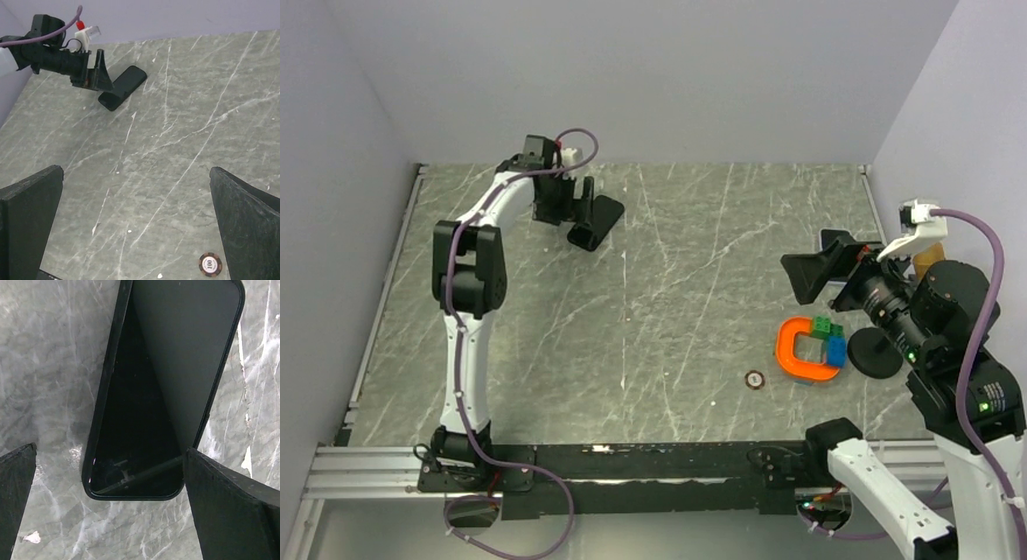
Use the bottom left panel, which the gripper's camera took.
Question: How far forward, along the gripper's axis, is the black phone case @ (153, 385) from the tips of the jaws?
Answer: About 33 millimeters.

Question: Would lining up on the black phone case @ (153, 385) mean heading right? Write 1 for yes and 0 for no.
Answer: 1

